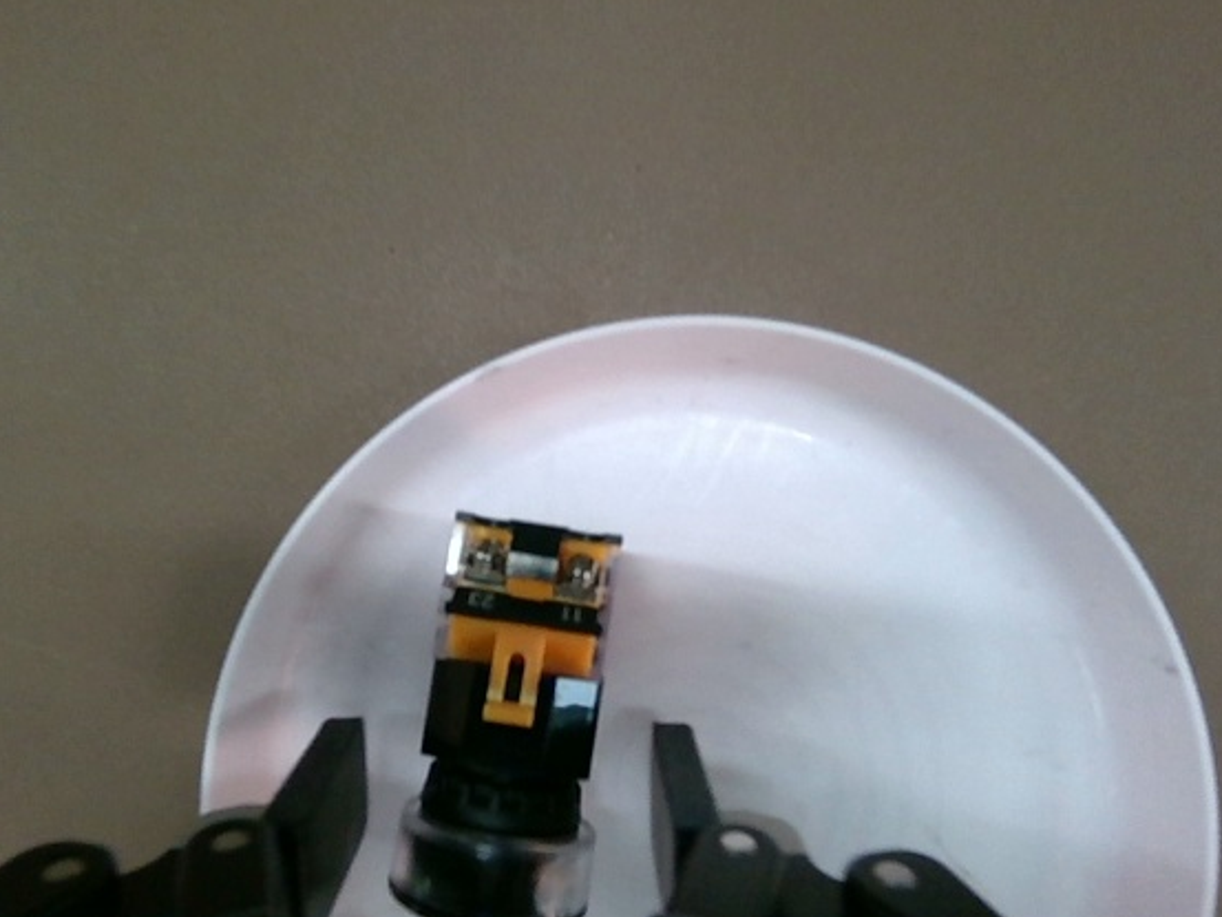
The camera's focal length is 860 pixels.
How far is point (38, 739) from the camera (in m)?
0.181
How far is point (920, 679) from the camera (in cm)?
16.3
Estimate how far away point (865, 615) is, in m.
0.164
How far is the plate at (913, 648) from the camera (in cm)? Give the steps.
True size ≈ 17.3 cm
Edge pixels: (230, 650), (1181, 650)
Size in the image = 1181 - 230 = 951 px
Depth = focal length × true size / size in the image = 860 × 17.3 / 951 = 15.6 cm
